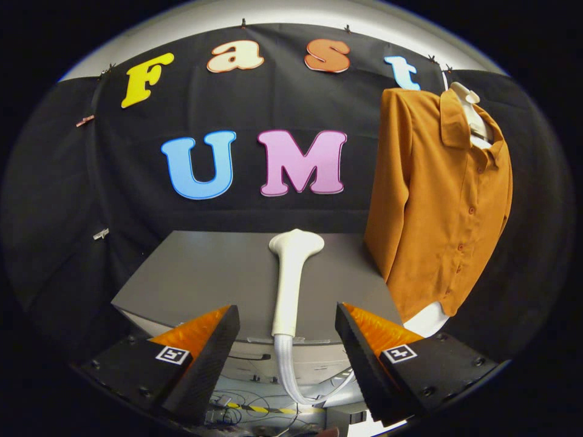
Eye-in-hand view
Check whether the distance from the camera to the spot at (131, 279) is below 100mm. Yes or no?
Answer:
no
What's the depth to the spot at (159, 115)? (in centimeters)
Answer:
About 56.8cm from the camera.
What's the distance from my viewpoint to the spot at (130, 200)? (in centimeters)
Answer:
I'd say 70.3cm.
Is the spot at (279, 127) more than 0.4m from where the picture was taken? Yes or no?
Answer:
yes
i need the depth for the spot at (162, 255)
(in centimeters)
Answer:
39.5cm.
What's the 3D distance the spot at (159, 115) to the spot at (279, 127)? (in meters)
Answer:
Around 0.510m.
